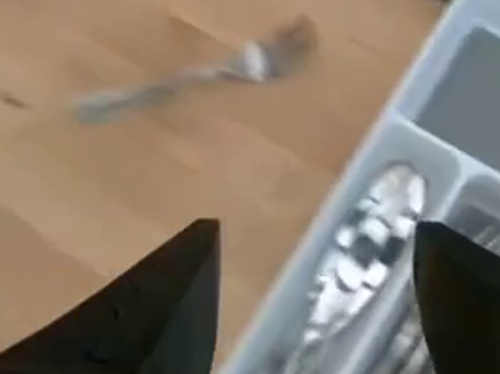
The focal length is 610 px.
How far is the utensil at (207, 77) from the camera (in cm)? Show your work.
Real span ≈ 18.0 cm
Edges: (86, 121), (314, 39)
Span in the image = sqrt((314 - 86)^2 + (121 - 39)^2) = 242 px
Depth = focal length * real span / span in the image = 610 * 18.0 / 242 = 45.4 cm
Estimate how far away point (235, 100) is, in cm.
44.8
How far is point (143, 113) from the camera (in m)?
0.451
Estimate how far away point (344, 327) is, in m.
0.380
